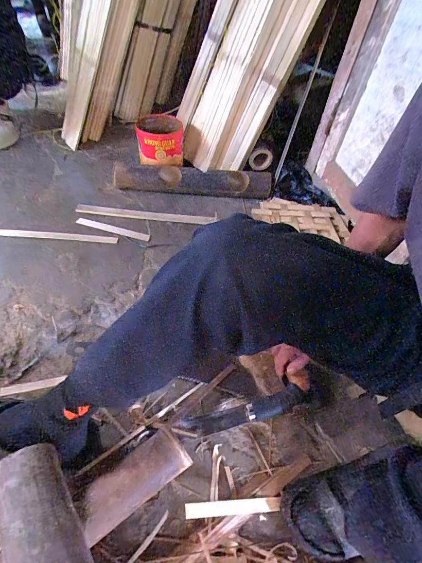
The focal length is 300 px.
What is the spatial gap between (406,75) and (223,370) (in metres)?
0.694

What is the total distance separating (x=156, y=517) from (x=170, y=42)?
4.793 ft

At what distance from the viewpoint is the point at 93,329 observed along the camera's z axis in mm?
664

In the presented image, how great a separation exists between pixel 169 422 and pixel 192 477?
0.305ft

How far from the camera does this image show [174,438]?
0.469 metres

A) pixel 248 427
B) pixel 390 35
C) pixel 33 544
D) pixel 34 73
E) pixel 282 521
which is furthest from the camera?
pixel 34 73

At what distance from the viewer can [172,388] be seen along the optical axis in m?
0.574

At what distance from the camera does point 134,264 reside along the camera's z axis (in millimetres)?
778

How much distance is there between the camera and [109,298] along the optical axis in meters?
0.704

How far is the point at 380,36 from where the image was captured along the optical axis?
63.8 cm

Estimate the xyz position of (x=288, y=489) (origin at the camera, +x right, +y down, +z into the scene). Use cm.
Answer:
(12.3, 33.0, 47.6)

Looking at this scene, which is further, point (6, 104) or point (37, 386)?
point (6, 104)

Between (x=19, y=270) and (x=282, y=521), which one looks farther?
(x=19, y=270)

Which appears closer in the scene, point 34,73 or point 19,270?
point 19,270

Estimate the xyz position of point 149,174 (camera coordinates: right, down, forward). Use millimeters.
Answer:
(-187, -325, 910)

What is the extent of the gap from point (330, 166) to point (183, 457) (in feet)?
2.660

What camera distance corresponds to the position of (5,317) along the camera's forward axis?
66.1cm

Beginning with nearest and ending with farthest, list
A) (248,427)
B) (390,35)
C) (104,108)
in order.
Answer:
(248,427)
(390,35)
(104,108)

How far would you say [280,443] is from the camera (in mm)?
528

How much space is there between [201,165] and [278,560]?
975mm

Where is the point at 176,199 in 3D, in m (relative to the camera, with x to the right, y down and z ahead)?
(-0.108, -0.255, 0.932)

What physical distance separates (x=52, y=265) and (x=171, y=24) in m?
0.938

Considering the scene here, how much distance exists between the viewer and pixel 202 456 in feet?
1.675
